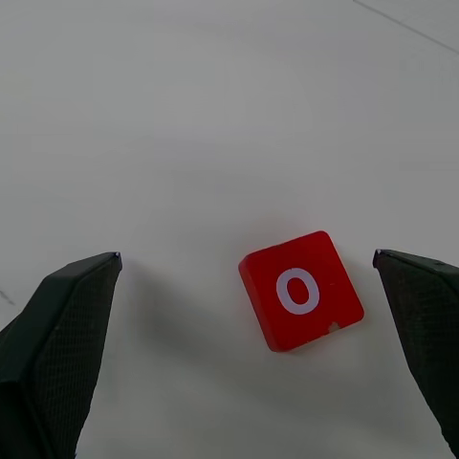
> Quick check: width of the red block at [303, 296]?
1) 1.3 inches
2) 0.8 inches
1) 1.3 inches
